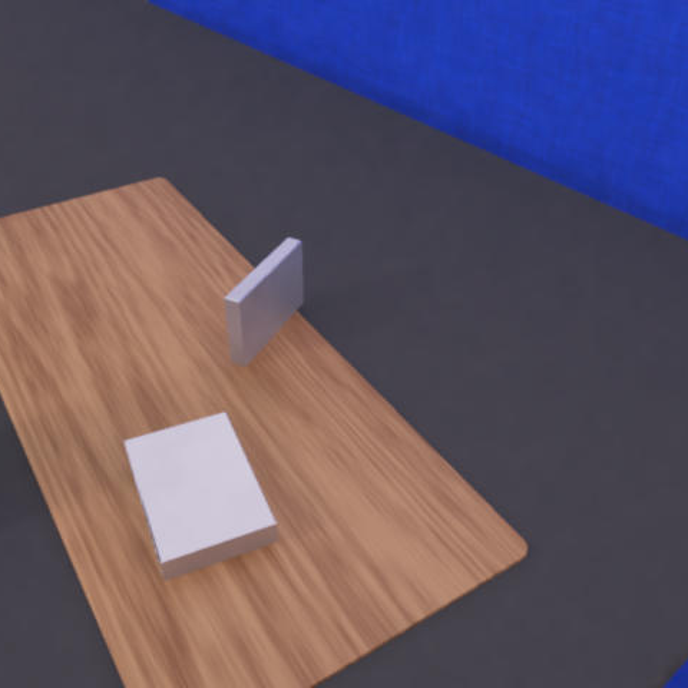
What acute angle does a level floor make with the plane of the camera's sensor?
51 deg.
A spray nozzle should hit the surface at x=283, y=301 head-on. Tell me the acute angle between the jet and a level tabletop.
0 deg.
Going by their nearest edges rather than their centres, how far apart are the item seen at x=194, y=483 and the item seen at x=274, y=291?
59 millimeters.
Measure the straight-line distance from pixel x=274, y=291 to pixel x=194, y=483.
157 millimeters.
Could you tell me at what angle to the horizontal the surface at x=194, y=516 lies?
0 deg.
